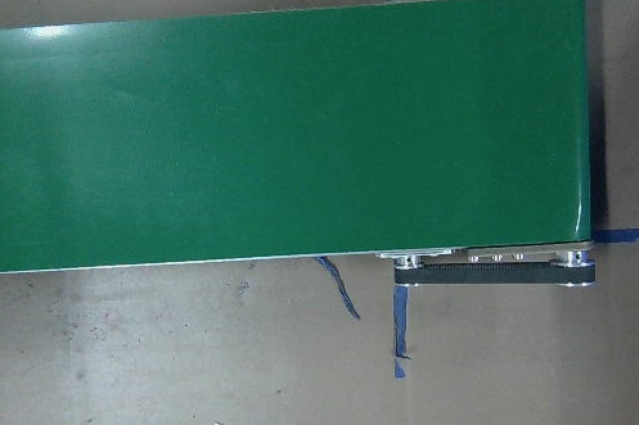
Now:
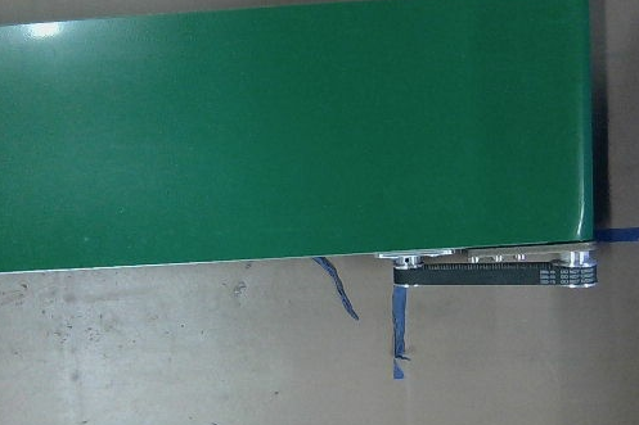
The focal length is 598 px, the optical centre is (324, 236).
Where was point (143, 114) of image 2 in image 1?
[149, 117]
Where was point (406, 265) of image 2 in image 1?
[407, 264]
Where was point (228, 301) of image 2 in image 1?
[231, 301]
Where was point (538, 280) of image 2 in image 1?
[536, 279]
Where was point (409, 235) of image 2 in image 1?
[410, 235]
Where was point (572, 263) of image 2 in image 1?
[570, 263]
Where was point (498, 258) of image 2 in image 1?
[497, 258]
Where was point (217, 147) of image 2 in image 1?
[222, 148]
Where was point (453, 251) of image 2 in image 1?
[452, 250]
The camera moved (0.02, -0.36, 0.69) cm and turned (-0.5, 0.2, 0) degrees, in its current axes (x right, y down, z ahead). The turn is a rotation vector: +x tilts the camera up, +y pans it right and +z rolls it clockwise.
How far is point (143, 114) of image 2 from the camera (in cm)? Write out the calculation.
Same point in image 1: (149, 117)
Lens distortion: small
With the camera's turn undone = (149, 117) rotated by (0.5, -0.2, 0) degrees = (146, 111)
Parallax in x = 146 - 143 = 3 px, too small to triangulate
Estimated depth: about 36.0 cm
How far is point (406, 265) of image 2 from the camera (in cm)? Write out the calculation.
Same point in image 1: (407, 264)
Lens distortion: small
With the camera's turn undone = (407, 264) rotated by (0.5, -0.2, 0) degrees = (405, 259)
Parallax in y = 259 - 265 = -6 px, too small to triangulate
Estimated depth: about 38.6 cm
